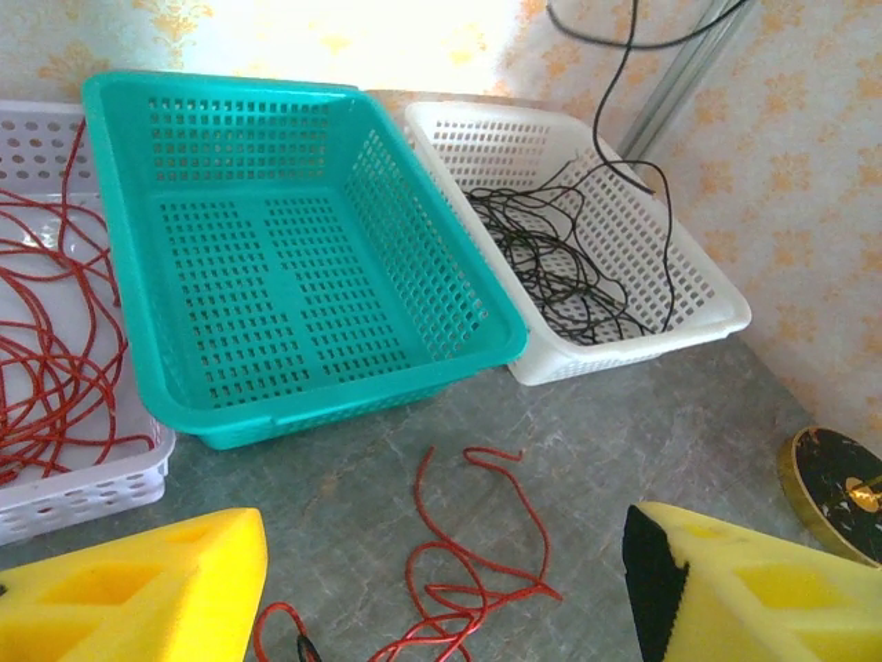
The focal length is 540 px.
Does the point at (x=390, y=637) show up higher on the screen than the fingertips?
no
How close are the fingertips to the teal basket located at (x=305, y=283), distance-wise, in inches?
roughly 17.1 in
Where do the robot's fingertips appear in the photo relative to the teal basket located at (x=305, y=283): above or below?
below
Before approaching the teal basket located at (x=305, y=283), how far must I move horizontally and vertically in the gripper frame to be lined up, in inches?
5.0 in to the left / 4.2 in down
